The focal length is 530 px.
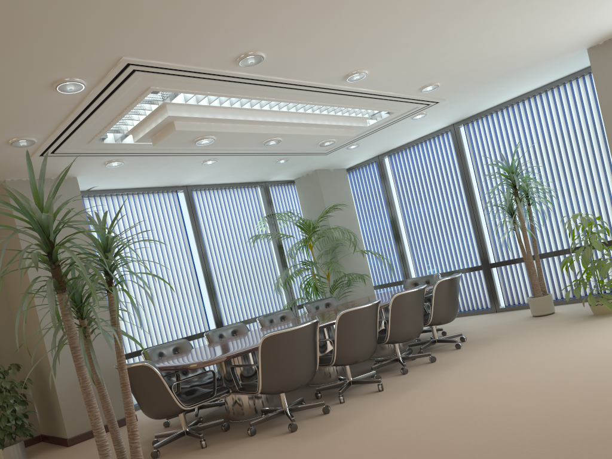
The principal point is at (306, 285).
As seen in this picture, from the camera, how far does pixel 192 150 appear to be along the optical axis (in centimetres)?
636

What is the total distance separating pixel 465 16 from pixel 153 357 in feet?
14.8

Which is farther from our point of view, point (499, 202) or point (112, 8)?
point (499, 202)

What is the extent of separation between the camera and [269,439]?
4322mm

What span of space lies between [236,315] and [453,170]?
13.8ft

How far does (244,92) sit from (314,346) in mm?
2448

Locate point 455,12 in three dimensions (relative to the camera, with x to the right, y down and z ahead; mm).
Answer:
(1209, -2215, 4271)

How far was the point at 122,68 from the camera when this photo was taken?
3.87 m

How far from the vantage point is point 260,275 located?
29.9 feet

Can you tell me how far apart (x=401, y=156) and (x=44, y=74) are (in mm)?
6483

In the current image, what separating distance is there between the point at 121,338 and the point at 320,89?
365cm

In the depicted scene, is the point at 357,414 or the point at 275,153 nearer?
the point at 357,414

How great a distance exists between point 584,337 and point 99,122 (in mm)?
5114

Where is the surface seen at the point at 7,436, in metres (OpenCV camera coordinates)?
(-3.10, 1.57, 5.48)

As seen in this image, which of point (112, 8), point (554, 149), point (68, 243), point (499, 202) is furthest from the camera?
point (499, 202)

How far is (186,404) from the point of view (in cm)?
454

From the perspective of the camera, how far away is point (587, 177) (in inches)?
282

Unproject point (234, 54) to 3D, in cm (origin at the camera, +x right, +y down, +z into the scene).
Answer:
(-56, -180, 410)

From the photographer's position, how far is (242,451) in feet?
13.7

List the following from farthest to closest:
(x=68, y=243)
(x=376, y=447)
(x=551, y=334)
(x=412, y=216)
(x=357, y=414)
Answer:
(x=412, y=216), (x=68, y=243), (x=551, y=334), (x=357, y=414), (x=376, y=447)

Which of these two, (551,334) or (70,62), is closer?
(70,62)

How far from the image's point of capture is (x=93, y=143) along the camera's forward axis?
5.31 meters

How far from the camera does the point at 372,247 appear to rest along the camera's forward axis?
999 cm
